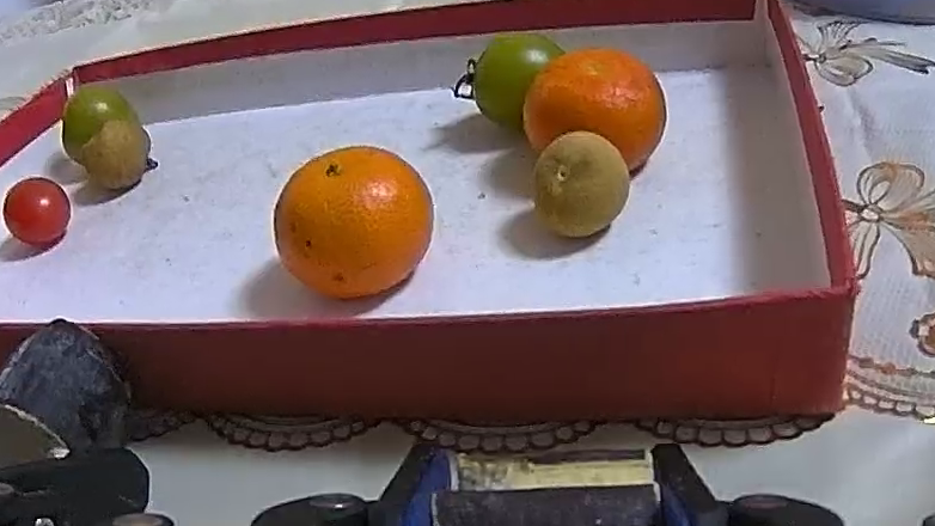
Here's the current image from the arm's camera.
Q: In a mirrored, selfie-style preview of this shot, which way from the small brownish fruit @ (581, 181) is the orange @ (355, 213): left or right?
A: Right
Q: Cropping away the upper part of the picture bit by bit, which of the green tomato @ (508, 61) or the small brownish fruit @ (581, 181) is the last to remain?
A: The small brownish fruit
Q: Sweeping the small brownish fruit @ (581, 181) closer to the orange @ (355, 213): fingers go on which side of the small brownish fruit @ (581, 181), left or right, in the camera view?
A: Right
